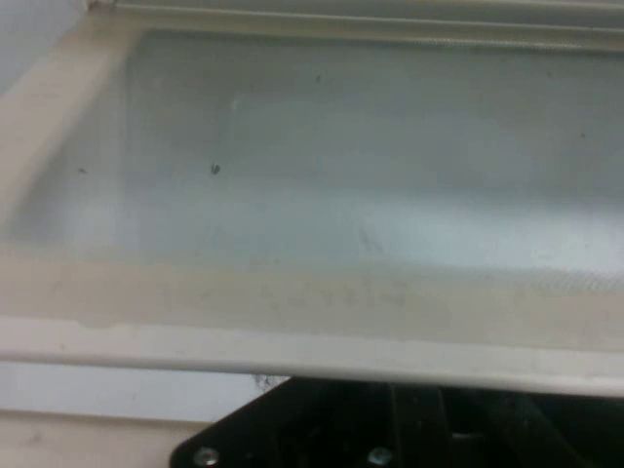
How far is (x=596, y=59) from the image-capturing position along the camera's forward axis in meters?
0.353

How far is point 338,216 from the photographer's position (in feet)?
1.065

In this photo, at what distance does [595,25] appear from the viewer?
340 mm

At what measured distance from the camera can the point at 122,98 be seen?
0.349 m

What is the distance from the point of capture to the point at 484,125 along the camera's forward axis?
341mm

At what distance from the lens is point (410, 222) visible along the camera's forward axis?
0.323 metres

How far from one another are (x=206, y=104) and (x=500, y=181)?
175mm

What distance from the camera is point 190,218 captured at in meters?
0.326

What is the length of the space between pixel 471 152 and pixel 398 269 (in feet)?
0.269

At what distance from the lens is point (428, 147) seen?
0.337 meters

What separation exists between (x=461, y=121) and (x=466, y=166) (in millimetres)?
28

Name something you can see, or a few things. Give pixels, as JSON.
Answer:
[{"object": "black linkage", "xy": [390, 430]}]

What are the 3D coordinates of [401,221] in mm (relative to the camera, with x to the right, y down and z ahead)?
(49, -6, 323)

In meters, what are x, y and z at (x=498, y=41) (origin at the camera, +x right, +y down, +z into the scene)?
(0.111, -0.114, 0.354)

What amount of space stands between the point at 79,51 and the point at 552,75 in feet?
0.918
